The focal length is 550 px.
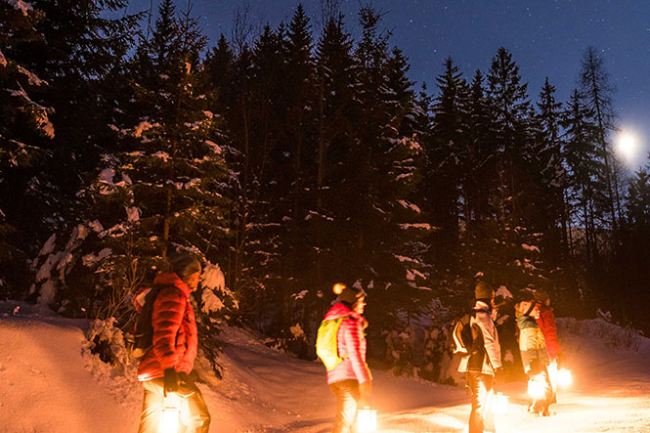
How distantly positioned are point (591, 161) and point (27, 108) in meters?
39.5

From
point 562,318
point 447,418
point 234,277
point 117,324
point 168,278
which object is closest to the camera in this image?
point 168,278

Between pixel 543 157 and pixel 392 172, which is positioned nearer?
pixel 392 172

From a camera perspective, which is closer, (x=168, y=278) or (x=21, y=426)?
(x=168, y=278)

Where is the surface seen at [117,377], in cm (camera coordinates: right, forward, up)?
(-339, 948, -268)

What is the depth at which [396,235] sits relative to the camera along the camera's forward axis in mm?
20334

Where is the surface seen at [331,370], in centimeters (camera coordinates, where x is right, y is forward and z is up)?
(11, 701, -196)

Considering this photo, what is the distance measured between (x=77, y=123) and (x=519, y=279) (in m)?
17.4

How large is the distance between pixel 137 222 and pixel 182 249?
100 centimetres

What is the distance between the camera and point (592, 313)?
3033cm

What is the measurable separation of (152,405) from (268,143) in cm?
1984

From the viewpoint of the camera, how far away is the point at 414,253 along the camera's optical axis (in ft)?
89.4

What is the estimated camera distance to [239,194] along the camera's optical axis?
2294 cm

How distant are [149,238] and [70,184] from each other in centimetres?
603

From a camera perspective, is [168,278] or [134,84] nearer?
[168,278]

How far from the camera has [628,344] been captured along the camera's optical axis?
24.5m

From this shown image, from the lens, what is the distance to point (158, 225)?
12.0m

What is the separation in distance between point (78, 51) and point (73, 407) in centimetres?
1133

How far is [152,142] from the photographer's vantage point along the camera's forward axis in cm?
1199

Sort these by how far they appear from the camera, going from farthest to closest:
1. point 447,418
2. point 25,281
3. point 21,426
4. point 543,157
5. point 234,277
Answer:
point 543,157 → point 234,277 → point 25,281 → point 447,418 → point 21,426

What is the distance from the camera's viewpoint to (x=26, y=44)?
49.6 ft

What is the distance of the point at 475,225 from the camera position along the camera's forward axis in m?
26.9

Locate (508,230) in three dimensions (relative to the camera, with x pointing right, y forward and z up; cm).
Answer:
(805, 2328, -60)
